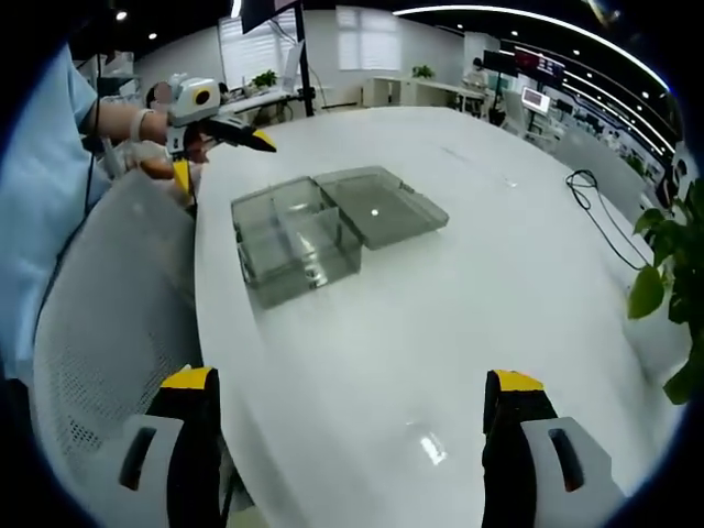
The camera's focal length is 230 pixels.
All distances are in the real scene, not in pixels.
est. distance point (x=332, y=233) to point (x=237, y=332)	15.0 cm.
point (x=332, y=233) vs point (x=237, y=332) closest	Point (x=237, y=332).
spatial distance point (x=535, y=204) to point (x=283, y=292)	47.3 cm.
